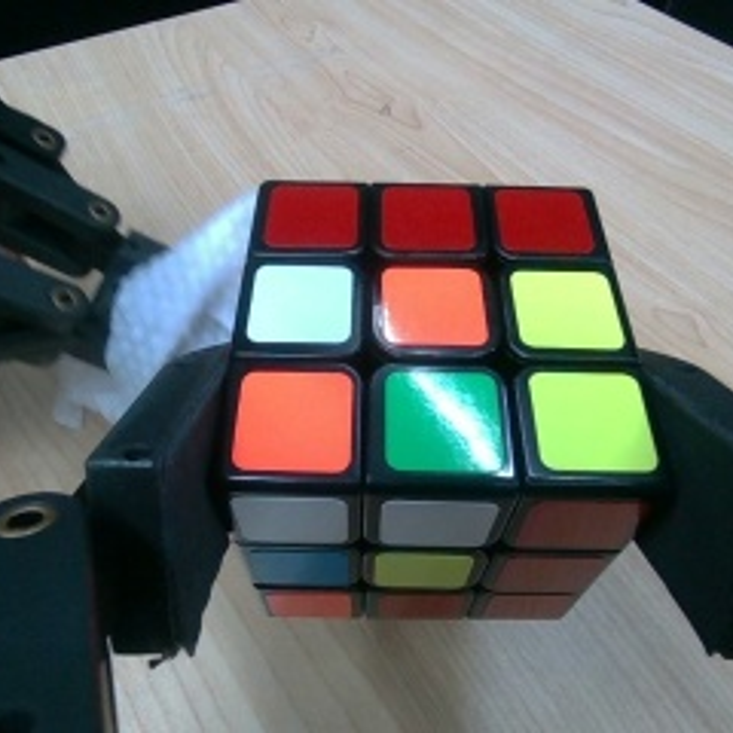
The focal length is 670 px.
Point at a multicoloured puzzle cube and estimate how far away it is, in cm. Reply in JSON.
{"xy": [444, 465], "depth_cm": 7.9}
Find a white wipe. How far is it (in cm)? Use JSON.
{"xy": [178, 294], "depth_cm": 14.6}
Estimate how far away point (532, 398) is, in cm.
8.4
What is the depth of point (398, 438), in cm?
8.1
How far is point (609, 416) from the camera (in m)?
0.083
